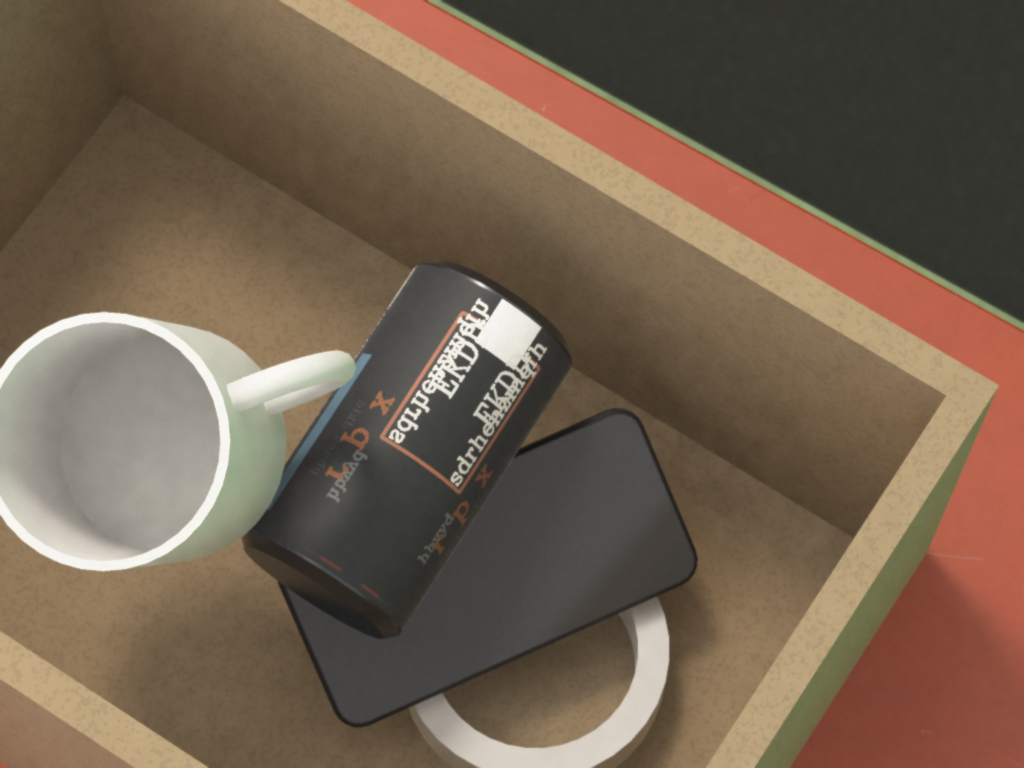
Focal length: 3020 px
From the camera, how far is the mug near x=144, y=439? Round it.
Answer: 1.04 meters.
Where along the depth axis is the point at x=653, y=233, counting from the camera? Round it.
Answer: 1.02 meters.
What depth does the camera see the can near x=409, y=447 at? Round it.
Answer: 1.03 meters.
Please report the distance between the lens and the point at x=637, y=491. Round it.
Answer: 1.10 meters.
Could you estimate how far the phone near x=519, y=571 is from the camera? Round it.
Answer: 1.09 meters.
